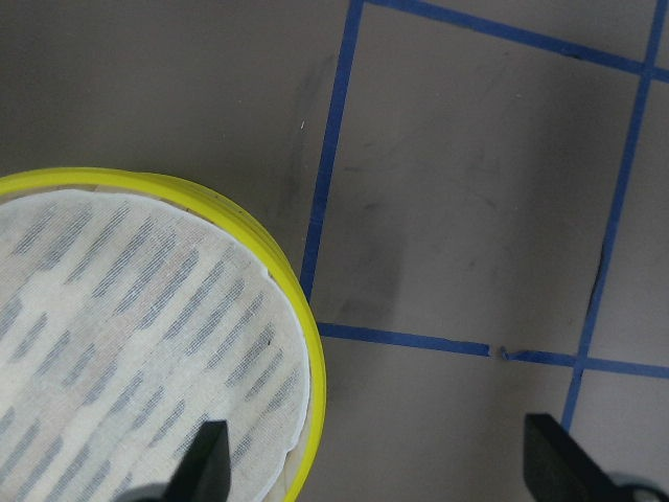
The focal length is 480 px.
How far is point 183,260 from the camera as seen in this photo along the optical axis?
0.833 ft

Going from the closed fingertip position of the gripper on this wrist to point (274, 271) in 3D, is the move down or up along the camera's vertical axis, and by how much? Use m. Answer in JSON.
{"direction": "up", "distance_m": 0.049}

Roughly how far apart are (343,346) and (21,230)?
221 mm

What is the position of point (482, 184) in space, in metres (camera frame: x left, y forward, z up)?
(-0.108, 0.367, 0.048)

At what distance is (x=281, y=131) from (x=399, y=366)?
0.198 meters

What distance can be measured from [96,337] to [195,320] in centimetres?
5.1

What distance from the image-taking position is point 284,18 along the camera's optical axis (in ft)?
1.075

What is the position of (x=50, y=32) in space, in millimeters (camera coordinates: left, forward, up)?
(184, 305, 137)

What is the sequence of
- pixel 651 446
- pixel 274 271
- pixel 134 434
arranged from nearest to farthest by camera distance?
pixel 274 271 < pixel 134 434 < pixel 651 446

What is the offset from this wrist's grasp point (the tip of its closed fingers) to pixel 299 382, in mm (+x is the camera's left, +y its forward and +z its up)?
(34, 107, -14)

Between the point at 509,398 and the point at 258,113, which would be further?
the point at 509,398

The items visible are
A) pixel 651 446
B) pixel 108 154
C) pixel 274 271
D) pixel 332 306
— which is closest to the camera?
pixel 274 271

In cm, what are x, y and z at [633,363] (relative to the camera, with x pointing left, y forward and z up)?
(-25.0, 41.1, -9.9)

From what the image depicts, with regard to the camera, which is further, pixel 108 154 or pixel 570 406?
pixel 570 406

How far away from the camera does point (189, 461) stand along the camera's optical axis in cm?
12.0

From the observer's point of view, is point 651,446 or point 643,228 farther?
point 651,446

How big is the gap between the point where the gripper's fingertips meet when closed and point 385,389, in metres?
0.223

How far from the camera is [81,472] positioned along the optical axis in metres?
0.260

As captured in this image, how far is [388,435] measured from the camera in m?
0.381

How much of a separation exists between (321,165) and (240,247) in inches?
4.57

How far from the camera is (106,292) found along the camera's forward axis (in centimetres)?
25.1

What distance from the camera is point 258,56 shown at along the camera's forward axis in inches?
12.92

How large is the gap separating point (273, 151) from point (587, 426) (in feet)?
1.137

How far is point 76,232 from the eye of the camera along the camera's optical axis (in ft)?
0.791

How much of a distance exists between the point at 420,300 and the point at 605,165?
0.183 meters

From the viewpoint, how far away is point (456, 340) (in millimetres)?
380

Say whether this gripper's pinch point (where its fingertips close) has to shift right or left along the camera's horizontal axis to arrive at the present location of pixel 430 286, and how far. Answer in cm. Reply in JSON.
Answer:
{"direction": "right", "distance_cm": 5.8}
